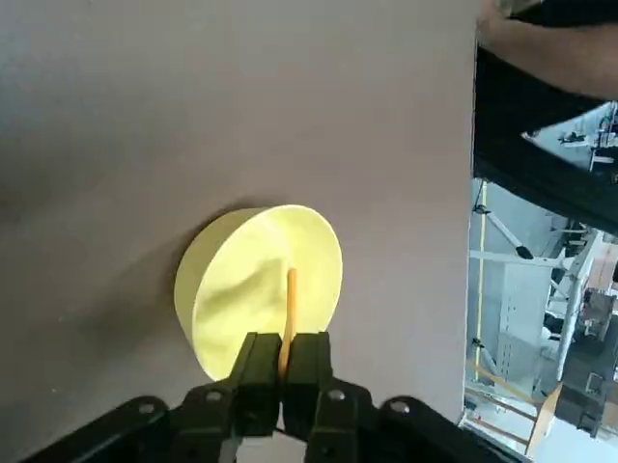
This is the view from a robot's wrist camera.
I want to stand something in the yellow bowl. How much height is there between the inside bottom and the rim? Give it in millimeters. 42
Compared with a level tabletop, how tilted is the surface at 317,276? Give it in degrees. 68
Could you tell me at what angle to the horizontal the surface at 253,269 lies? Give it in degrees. 2
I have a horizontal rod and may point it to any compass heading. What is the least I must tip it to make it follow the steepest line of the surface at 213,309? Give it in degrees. 19
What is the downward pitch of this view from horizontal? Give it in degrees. 42
